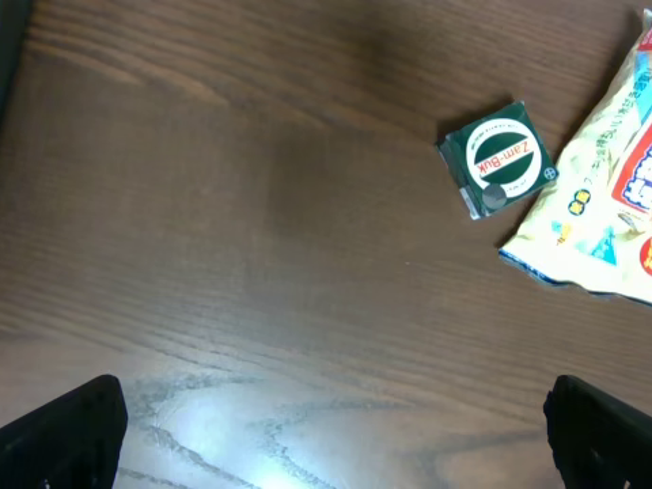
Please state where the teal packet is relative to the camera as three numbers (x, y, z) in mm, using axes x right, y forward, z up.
(112, 304, 65)
